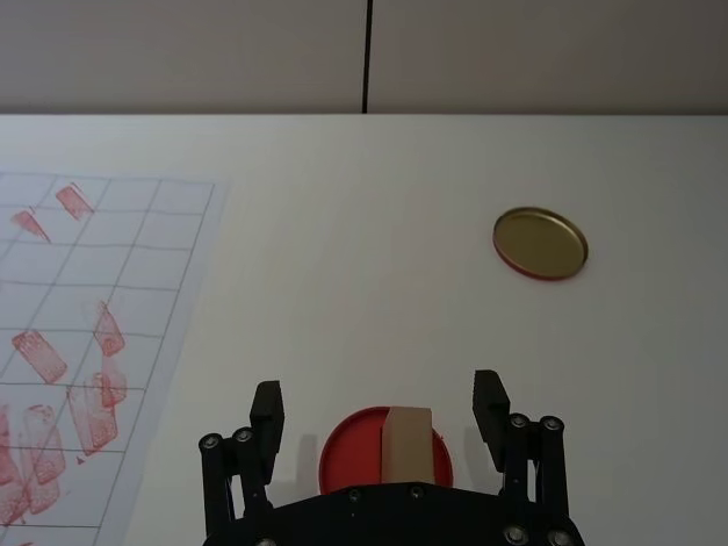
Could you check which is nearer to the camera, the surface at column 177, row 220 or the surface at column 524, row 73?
surface at column 177, row 220
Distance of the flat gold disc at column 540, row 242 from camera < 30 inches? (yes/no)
yes
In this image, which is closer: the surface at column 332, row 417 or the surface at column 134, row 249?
surface at column 332, row 417
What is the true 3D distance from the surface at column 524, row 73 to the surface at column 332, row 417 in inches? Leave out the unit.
13.7
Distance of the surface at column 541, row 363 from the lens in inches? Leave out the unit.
11.2
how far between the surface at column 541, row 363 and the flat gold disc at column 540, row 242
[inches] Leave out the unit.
3.7
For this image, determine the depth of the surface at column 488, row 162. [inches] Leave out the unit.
14.9
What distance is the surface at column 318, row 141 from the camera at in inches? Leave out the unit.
15.0
